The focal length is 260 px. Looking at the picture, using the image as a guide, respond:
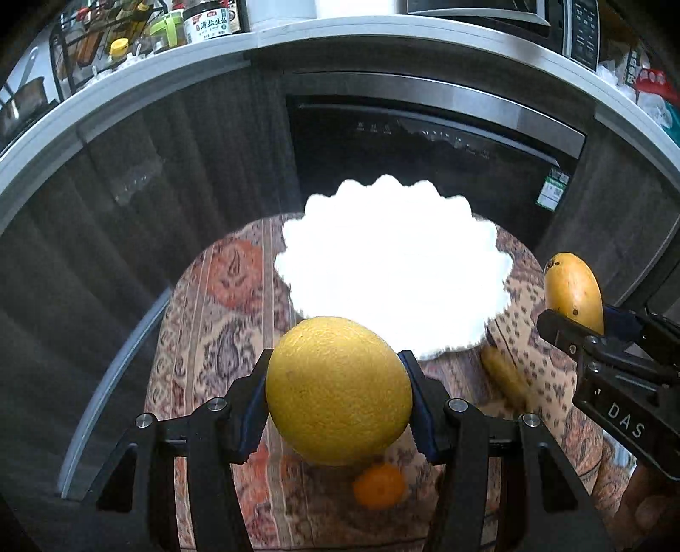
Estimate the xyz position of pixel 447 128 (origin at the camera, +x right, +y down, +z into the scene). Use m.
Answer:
(0.195, -0.281, 0.365)

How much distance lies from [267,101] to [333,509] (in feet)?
2.30

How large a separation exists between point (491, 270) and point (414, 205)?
15.4 cm

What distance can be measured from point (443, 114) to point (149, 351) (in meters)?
0.70

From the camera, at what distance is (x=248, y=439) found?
0.216 feet

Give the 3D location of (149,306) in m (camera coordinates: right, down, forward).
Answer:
(-0.349, 0.034, 0.397)

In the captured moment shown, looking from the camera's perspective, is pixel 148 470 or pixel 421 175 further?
pixel 421 175

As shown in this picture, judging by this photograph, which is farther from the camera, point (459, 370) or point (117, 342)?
point (117, 342)

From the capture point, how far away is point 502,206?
42.3cm

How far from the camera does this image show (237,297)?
34.2 cm

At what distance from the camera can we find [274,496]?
192mm

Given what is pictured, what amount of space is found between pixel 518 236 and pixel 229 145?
2.049 feet

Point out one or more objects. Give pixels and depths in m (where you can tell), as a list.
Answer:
- white scalloped bowl [489, 297]: 0.266 m
- cloth-covered table [213, 323]: 0.319 m
- banana [504, 378]: 0.229 m
- large round yellow citrus [339, 389]: 0.075 m
- mango [574, 293]
- mandarin [379, 486]: 0.171 m

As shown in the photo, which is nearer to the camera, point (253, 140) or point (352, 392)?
point (352, 392)

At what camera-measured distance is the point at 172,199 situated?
0.37 metres

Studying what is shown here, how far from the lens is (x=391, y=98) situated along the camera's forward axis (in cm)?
36.6

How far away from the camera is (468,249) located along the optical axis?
1.092 feet

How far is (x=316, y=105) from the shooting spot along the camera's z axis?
43.9 cm
